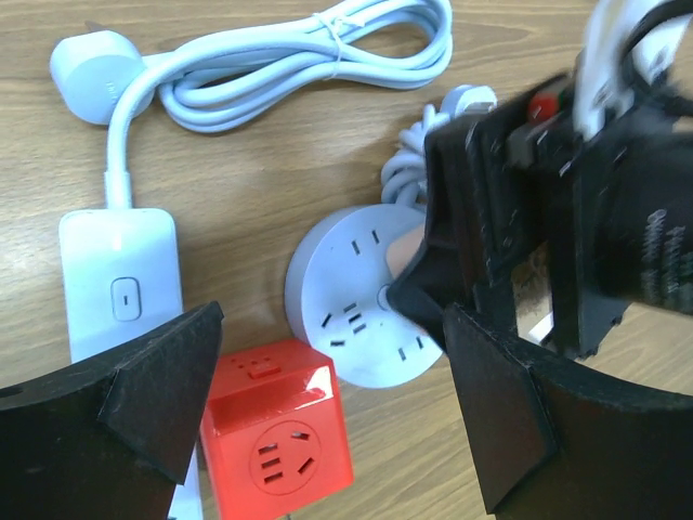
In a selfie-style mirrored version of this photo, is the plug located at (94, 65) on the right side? yes
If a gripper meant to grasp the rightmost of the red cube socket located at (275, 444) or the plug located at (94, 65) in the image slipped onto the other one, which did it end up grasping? the plug
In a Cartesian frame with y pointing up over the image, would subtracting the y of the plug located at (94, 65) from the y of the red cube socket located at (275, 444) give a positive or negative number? negative
